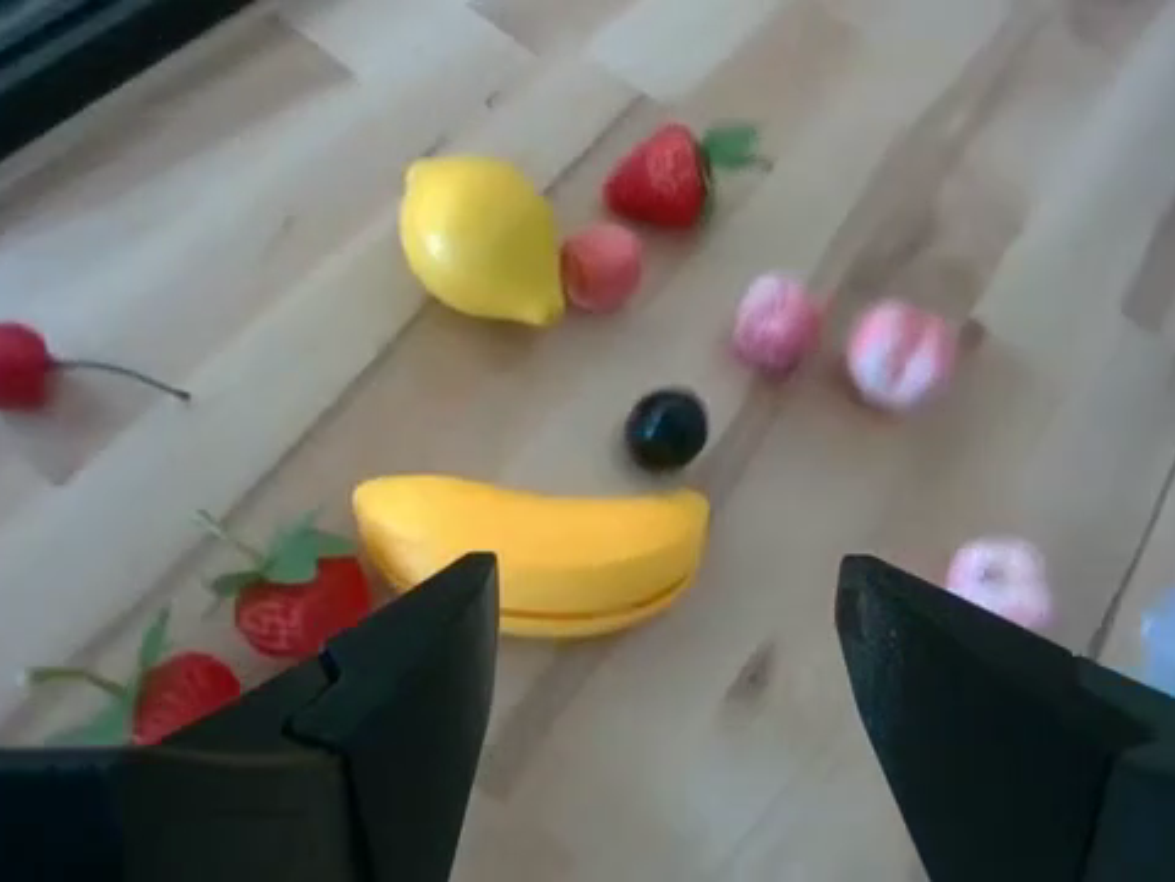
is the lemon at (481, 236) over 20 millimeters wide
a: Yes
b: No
a
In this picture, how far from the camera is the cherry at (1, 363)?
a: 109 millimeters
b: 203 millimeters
b
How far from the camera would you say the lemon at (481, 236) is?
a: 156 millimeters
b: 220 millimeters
b
